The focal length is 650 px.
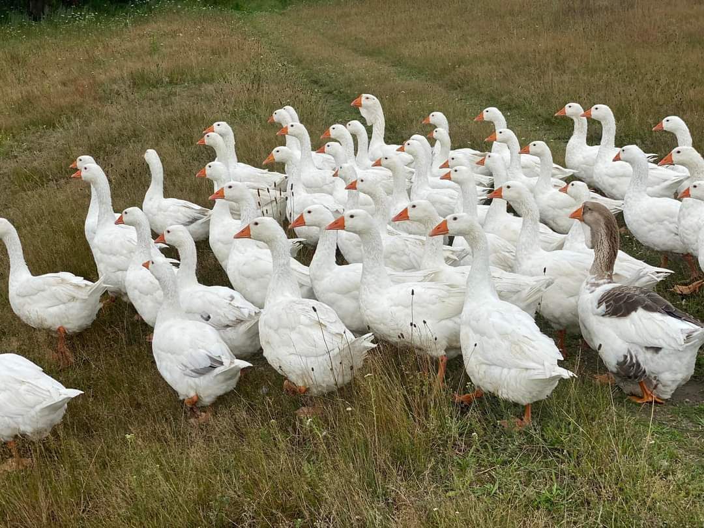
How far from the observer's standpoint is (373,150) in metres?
10.8

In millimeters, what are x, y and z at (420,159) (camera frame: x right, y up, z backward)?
(906, 1379, -8547)

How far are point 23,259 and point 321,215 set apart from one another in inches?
129

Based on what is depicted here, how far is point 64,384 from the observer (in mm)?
6180

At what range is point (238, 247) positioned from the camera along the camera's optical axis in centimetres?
694

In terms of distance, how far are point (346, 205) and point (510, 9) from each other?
1789cm

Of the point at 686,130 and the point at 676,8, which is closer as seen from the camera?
the point at 686,130

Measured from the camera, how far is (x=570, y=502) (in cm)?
380

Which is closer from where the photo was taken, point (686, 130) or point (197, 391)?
point (197, 391)

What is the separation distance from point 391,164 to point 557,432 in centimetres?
455

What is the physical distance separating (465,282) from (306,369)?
1742 millimetres

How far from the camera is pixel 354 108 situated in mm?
14945

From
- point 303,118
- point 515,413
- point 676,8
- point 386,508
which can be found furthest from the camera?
point 676,8

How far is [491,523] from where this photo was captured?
133 inches

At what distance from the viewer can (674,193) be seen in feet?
29.7

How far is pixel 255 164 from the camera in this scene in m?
11.4

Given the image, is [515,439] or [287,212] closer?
[515,439]

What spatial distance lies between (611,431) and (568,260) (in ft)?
7.16

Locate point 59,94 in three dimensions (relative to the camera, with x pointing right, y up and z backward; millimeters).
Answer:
(-7121, 4120, -15797)

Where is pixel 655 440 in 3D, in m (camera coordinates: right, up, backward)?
(1.94, -1.13, -4.14)

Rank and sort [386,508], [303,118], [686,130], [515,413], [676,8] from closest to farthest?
[386,508], [515,413], [686,130], [303,118], [676,8]

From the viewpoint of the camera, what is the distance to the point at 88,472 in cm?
458

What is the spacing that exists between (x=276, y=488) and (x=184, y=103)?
12.3 meters
